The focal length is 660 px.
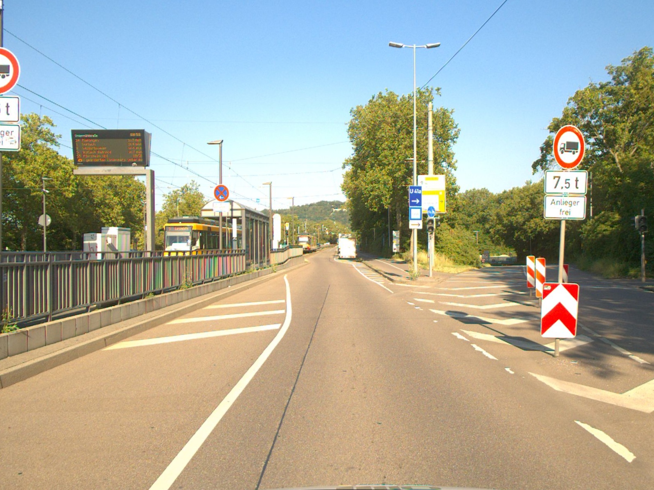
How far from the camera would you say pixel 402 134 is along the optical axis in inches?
2448

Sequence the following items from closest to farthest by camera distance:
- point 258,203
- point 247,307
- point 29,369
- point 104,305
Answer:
point 29,369
point 104,305
point 247,307
point 258,203

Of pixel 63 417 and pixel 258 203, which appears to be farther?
pixel 258 203

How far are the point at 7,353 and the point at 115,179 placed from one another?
7.36m

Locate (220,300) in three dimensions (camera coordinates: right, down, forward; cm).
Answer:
(-305, 153, 1918)

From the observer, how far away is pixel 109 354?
1019cm

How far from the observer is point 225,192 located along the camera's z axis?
77.5 feet

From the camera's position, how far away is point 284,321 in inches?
592

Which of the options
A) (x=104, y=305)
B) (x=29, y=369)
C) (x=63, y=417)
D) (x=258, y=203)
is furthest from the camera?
(x=258, y=203)

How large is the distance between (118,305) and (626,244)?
36.9 metres

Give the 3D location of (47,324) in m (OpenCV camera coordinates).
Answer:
(-4.17, 1.12, 10.04)

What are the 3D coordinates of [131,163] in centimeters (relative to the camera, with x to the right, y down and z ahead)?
(-441, -176, 1506)

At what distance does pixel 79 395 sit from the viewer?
24.3 ft

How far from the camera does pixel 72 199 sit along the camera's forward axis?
64030mm

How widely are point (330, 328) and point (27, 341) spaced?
627 cm

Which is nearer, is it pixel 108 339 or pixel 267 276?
pixel 108 339

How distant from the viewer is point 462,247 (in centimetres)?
7508

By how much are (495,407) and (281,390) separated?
7.93 feet

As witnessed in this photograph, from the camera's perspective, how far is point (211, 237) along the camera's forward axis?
5126cm

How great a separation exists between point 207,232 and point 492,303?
32.1m

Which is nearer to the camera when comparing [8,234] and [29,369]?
[29,369]

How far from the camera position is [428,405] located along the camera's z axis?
6796mm

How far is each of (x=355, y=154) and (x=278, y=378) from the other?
69563mm
